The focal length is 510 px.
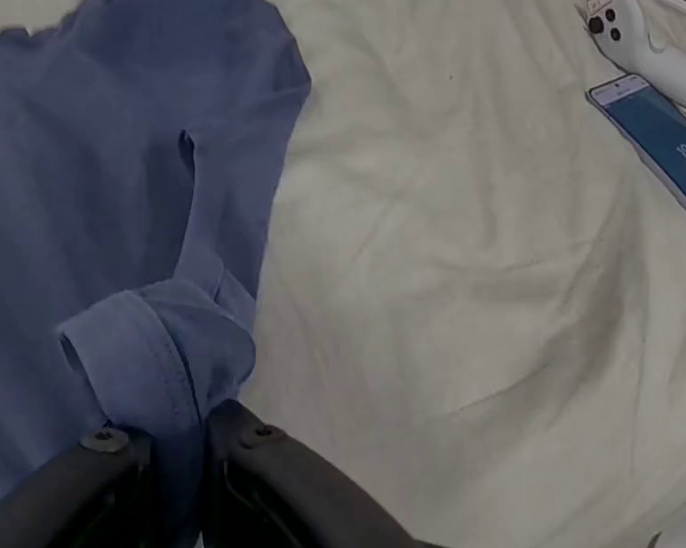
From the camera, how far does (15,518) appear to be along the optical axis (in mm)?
59

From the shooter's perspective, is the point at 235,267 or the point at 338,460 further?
the point at 235,267

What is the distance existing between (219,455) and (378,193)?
20.2 cm

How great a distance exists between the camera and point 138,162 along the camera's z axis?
0.260 m

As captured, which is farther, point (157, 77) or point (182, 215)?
point (157, 77)

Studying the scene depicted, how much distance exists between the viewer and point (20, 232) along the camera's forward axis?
8.91 inches

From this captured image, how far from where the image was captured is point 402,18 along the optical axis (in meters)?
0.360

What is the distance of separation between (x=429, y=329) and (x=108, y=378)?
0.525ft

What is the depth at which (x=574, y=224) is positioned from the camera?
0.881 feet

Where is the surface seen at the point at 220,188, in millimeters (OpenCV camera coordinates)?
(-61, -43, 248)

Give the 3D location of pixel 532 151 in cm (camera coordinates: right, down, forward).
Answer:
(11.9, -6.9, 29.6)

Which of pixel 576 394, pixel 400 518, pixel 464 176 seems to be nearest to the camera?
pixel 400 518

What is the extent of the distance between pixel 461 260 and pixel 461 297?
20 mm

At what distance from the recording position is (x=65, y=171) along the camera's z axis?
25.0 cm

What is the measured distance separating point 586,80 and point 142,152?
1.042ft

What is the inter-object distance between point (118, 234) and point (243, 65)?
146mm

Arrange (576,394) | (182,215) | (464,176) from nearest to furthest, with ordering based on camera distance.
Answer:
(576,394) < (182,215) < (464,176)

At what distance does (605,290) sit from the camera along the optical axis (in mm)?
247

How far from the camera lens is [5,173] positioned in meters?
0.242

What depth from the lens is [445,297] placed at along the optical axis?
0.239 metres

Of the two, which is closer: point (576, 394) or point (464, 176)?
point (576, 394)

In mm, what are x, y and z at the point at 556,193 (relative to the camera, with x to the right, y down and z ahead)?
(125, -41, 279)
